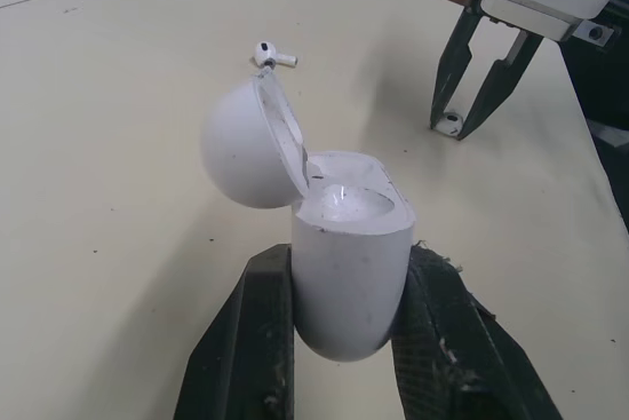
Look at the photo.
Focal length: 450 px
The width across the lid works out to 0.019 metres.
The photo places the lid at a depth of 0.074 metres.
